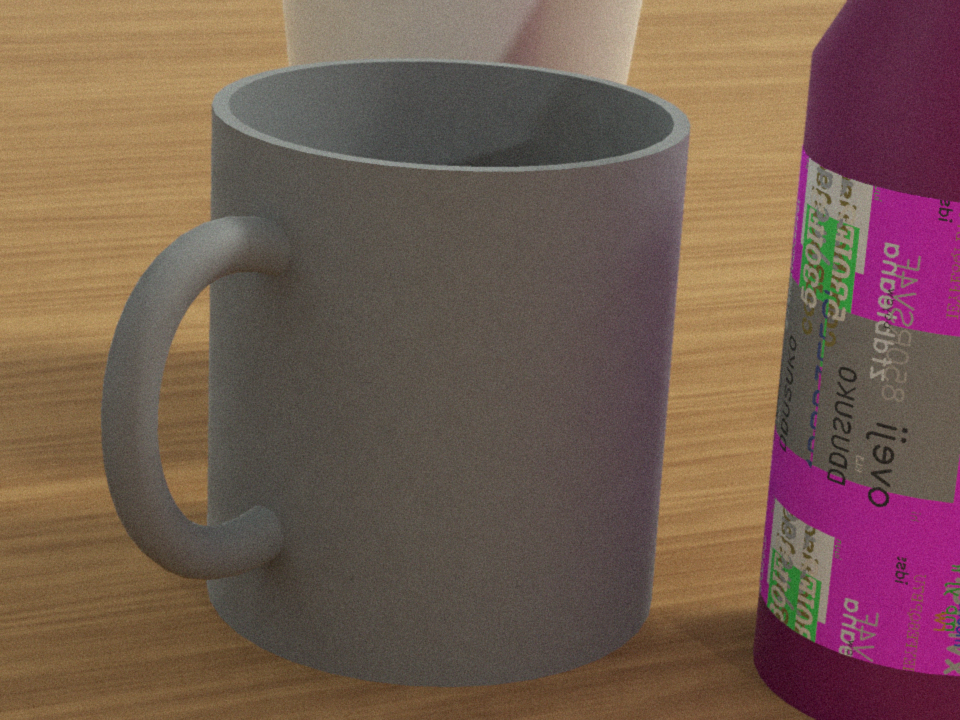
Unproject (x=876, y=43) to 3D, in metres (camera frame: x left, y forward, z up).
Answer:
(-0.067, 0.388, 0.053)

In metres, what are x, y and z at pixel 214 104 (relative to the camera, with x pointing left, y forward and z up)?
(0.050, 0.432, 0.048)

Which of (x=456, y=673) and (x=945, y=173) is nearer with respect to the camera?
(x=945, y=173)

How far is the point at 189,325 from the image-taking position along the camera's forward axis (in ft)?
2.019

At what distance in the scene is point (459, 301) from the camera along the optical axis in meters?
0.403

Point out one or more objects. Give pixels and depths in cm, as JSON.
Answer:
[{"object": "mug", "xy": [419, 367], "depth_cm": 40.7}]

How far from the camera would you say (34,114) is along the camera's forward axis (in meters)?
0.826

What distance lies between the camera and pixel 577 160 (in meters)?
0.474

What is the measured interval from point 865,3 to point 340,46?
14.9cm

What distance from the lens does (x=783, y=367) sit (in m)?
0.422

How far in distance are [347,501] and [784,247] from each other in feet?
1.062

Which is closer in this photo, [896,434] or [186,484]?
[896,434]

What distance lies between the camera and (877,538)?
1.329 ft

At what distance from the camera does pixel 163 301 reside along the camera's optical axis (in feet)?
1.286

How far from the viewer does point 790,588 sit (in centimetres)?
42.3

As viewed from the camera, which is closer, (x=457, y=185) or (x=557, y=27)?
(x=457, y=185)

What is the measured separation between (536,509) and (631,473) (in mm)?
24

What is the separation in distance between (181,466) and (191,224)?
195 mm
